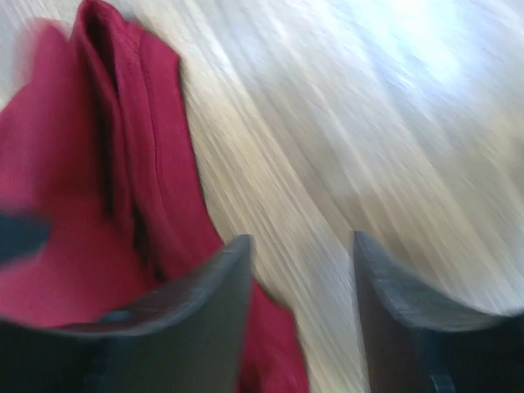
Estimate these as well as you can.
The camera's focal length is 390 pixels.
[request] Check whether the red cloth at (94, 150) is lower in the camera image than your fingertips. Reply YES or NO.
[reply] NO
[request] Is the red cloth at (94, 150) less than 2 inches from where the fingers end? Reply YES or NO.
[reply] NO
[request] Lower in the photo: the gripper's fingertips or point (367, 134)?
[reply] the gripper's fingertips
